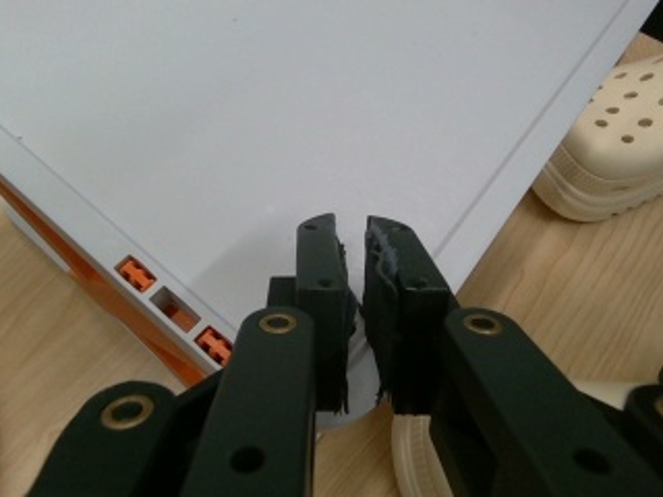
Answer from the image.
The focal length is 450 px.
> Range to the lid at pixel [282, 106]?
about 5.1 in
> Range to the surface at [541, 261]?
about 12.9 in
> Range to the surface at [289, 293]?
about 3.5 in
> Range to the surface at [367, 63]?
about 5.7 in
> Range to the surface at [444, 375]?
about 3.0 in
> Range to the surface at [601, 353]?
about 11.8 in
